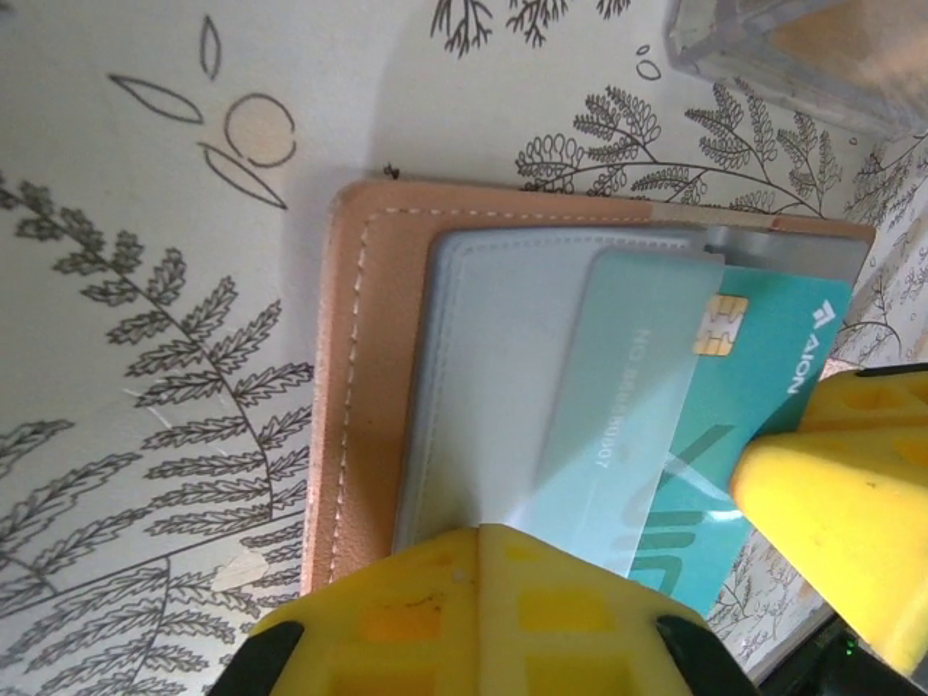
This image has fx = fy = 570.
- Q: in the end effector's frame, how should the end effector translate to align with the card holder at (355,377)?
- About 1.6 centimeters left and 3.7 centimeters up.
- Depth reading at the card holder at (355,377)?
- The camera is 7.1 centimeters from the card holder at (355,377).
